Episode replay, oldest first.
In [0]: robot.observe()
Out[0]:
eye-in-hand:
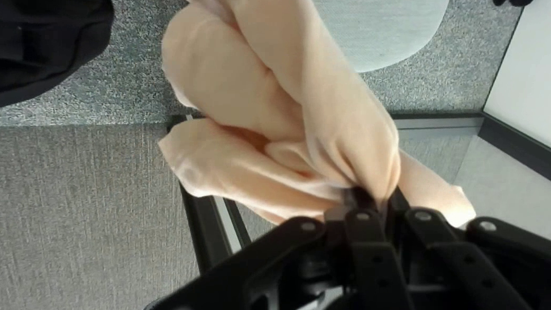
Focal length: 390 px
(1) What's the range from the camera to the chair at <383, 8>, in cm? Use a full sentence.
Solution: The estimated depth of the chair at <383, 8> from the camera is 81.1 cm.
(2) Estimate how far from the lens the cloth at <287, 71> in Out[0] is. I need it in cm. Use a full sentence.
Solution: The cloth at <287, 71> in Out[0] appears at a camera distance of 15.5 cm.
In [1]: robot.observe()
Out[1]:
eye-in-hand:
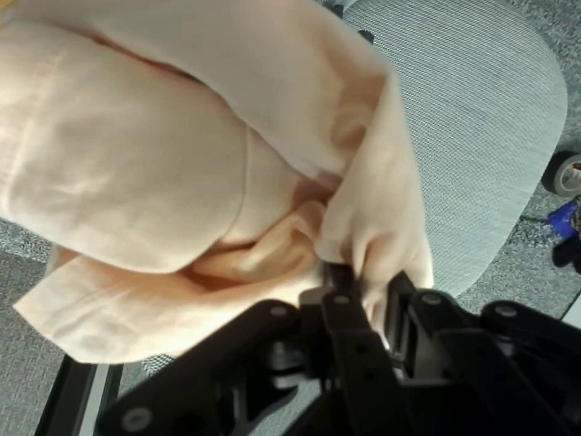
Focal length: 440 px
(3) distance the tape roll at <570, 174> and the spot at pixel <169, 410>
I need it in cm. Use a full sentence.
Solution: The tape roll at <570, 174> and the spot at pixel <169, 410> sit about 157.3 cm from each other.
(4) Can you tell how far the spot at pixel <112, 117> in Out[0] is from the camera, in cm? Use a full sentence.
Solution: From where the picture was taken, the spot at pixel <112, 117> in Out[0] is about 135.6 cm away.
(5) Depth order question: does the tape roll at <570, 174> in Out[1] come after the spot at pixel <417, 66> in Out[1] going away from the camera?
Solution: yes
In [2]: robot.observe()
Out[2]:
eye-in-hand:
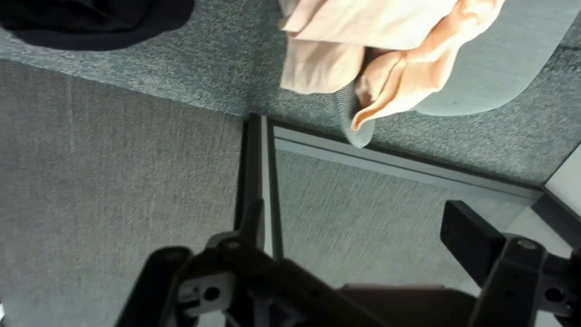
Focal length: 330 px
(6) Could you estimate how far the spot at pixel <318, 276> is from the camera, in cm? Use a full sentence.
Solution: The depth at the spot at pixel <318, 276> is 205.1 cm.
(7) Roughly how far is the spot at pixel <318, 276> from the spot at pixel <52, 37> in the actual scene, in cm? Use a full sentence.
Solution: A straight line from the spot at pixel <318, 276> to the spot at pixel <52, 37> would be 197.7 cm long.
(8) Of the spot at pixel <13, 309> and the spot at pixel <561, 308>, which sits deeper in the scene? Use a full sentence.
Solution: Comparing the spot at pixel <561, 308> and the spot at pixel <13, 309>, the more distant object is the spot at pixel <13, 309>.
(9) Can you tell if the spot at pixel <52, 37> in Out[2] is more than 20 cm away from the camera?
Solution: yes
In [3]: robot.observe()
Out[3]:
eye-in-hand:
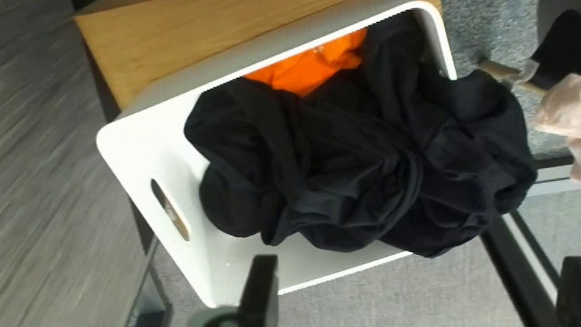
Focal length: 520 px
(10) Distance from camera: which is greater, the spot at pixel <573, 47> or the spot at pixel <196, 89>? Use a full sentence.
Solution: Measured from the camera, the farther of the spot at pixel <573, 47> and the spot at pixel <196, 89> is the spot at pixel <573, 47>.
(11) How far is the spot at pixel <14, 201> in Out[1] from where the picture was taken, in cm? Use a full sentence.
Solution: Relative to the camera, the spot at pixel <14, 201> in Out[1] sits at a depth of 15.5 cm.
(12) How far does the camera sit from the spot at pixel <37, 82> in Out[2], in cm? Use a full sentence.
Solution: Relative to the camera, the spot at pixel <37, 82> in Out[2] sits at a depth of 124.4 cm.
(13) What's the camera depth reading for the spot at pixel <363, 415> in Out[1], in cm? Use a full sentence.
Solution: Looking through the camera, the spot at pixel <363, 415> in Out[1] is about 7.5 cm away.
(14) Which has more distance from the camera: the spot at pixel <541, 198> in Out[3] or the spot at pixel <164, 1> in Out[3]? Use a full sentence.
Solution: Seen from the camera, of the spot at pixel <164, 1> in Out[3] and the spot at pixel <541, 198> in Out[3] the further one is the spot at pixel <541, 198> in Out[3].
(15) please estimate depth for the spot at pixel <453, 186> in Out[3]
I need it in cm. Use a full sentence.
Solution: The depth of the spot at pixel <453, 186> in Out[3] is 56.4 cm.
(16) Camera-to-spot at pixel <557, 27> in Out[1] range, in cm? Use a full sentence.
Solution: Seen from the camera, the spot at pixel <557, 27> in Out[1] lies at a depth of 122.3 cm.
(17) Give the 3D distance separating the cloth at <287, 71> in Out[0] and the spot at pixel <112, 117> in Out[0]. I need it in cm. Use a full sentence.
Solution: Going straight from the cloth at <287, 71> in Out[0] to the spot at pixel <112, 117> in Out[0] covers 132.7 cm.
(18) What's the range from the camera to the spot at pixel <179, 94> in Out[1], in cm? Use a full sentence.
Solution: The estimated depth of the spot at pixel <179, 94> in Out[1] from the camera is 15.9 cm.
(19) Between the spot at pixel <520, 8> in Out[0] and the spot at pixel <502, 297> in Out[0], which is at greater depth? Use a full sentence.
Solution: Between the spot at pixel <520, 8> in Out[0] and the spot at pixel <502, 297> in Out[0], the more distant from the lens is the spot at pixel <520, 8> in Out[0].
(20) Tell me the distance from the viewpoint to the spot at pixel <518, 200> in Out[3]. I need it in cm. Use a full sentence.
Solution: From where the picture was taken, the spot at pixel <518, 200> in Out[3] is about 57.3 cm away.
